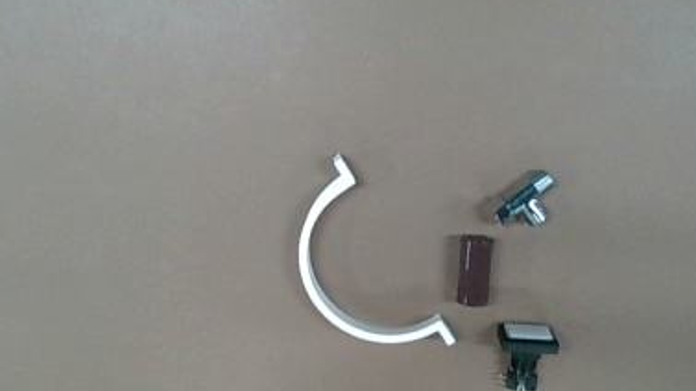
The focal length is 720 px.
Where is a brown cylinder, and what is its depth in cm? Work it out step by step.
Pixel: (473, 292)
Opposite edges: (472, 305), (477, 235)
Span in the image = √((477 - 472)² + (305 - 235)²) = 70 px
Actual span ≈ 6.3 cm
Depth = focal length × actual span / span in the image = 720 × 6.3 / 70 = 64.8 cm
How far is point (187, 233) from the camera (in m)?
0.664
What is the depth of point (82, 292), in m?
0.678
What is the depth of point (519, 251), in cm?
65.6
